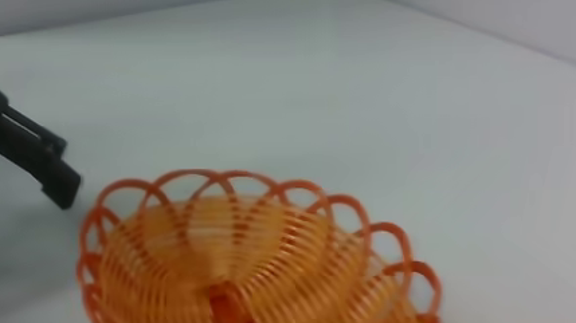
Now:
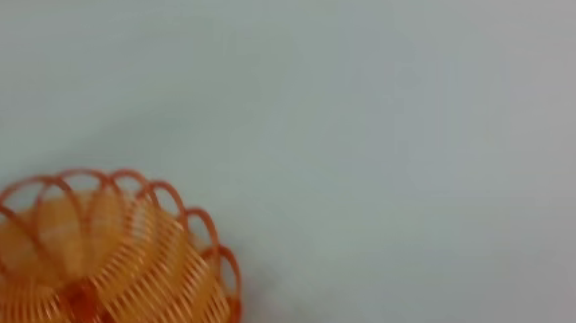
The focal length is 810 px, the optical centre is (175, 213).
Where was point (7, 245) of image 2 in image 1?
[154, 231]
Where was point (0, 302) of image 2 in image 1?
[138, 281]
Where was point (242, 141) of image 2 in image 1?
[412, 202]
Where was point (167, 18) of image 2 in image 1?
[331, 91]
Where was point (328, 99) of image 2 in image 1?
[511, 184]
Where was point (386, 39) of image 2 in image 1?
[575, 146]
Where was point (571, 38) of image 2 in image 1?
out of view
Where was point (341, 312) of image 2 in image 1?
out of view
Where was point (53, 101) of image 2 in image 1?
[205, 135]
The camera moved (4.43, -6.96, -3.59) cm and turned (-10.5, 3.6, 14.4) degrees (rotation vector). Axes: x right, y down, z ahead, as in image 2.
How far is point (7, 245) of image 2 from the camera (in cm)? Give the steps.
In image 1: (154, 231)
Lens distortion: small
Without the rotation = (154, 231) rotated by (10.5, -3.6, -14.4) degrees = (89, 94)
Parallax in y = 94 − 245 = -151 px
Pixels from centre = 94 − 213 = -119 px
Depth = (focal length × move down − pixels from centre × move ahead) / parallax = (810 × (-6.96) − (-119) × (-3.59)) / (-151) = (-5637.6 − 427.21) / (-151) = -6064.81 / (-151) = 40.2 cm
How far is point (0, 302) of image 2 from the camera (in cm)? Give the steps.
In image 1: (138, 281)
Lens distortion: small
Without the rotation = (138, 281) rotated by (10.5, -3.6, -14.4) degrees = (87, 147)
Parallax in y = 147 − 302 = -155 px
Pixels from centre = 147 − 213 = -66 px
Depth = (focal length × move down − pixels from centre × move ahead) / parallax = (810 × (-6.96) − (-66) × (-3.59)) / (-155) = (-5637.6 − 236.94) / (-155) = -5874.54 / (-155) = 37.9 cm
